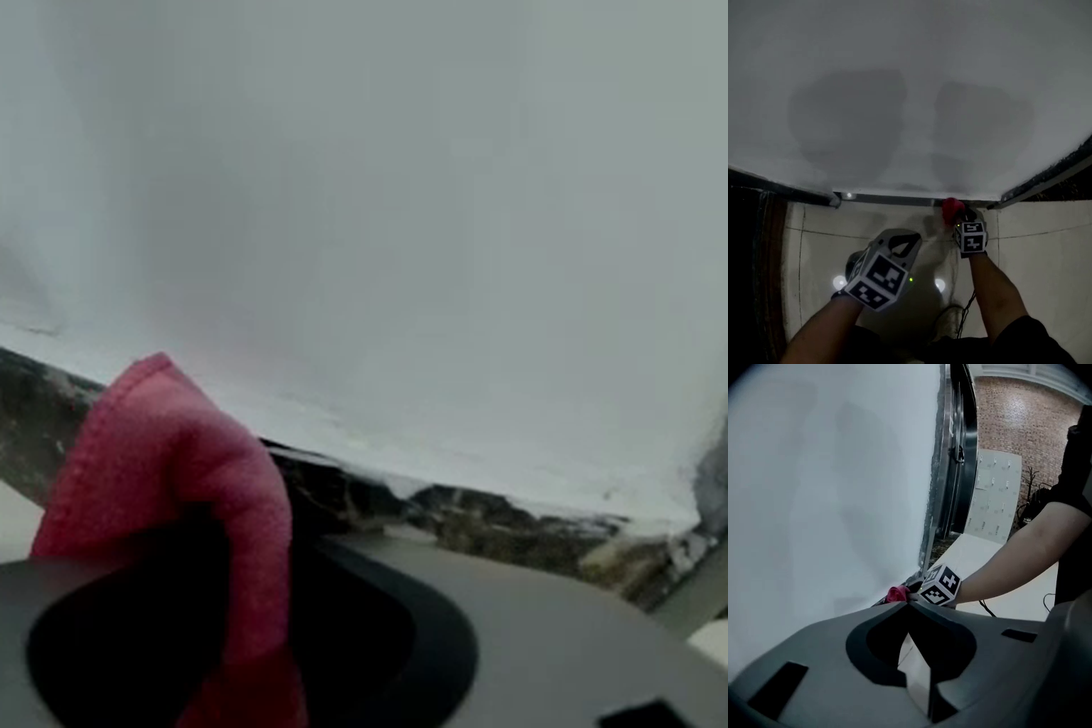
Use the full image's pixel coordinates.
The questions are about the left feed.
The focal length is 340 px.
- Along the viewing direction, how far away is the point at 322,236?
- ~0.101 m
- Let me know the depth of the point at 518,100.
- ~0.083 m
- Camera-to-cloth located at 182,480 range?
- ~0.083 m
